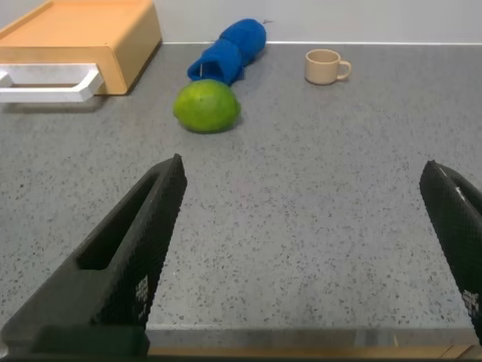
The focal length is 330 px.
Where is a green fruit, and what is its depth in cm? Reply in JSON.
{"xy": [205, 106], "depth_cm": 40.0}
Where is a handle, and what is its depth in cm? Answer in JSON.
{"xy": [80, 74], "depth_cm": 46.9}
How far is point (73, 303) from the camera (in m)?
0.068
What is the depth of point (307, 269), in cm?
29.1
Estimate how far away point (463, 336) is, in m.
0.258
